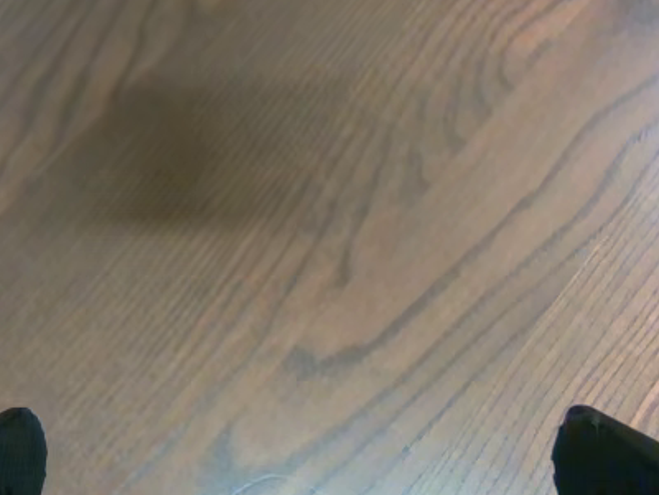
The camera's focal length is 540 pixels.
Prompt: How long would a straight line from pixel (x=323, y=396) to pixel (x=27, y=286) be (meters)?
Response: Roughly 0.179 m.

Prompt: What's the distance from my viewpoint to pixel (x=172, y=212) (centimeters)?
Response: Roughly 30.9 cm.

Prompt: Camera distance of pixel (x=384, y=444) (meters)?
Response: Roughly 0.292 m.

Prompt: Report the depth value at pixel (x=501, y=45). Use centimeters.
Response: Roughly 35.3 cm.

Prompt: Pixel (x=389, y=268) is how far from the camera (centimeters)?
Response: Roughly 31.3 cm.

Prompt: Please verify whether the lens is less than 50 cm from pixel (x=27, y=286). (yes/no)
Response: Yes.

